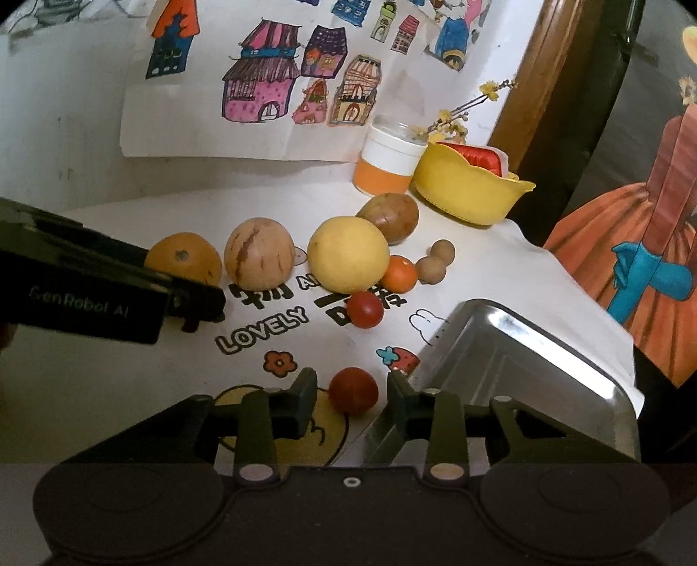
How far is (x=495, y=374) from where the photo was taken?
224mm

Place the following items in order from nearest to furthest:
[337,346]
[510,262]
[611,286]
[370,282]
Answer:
[337,346], [370,282], [510,262], [611,286]

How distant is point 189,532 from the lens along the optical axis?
3.7cm

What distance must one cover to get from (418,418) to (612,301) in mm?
838

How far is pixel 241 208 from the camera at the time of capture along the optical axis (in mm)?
298

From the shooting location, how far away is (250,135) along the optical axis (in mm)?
294

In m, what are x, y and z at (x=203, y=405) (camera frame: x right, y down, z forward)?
(-0.041, 0.029, 0.081)

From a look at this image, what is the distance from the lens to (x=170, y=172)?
265 mm

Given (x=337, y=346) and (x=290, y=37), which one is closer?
(x=337, y=346)

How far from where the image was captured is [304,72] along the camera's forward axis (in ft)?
0.909

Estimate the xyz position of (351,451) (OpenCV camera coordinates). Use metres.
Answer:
(0.000, 0.069, 0.138)

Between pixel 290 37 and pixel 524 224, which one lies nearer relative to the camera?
pixel 290 37

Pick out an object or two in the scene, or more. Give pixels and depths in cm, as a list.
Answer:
- metal tray [562,348]: 25.7 cm
- small red tomato [353,389]: 15.9 cm

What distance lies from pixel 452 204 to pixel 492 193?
63 mm

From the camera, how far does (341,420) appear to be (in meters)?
0.161

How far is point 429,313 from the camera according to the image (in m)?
0.264

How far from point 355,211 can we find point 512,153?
0.378 metres

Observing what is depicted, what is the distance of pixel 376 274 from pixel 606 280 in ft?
2.439
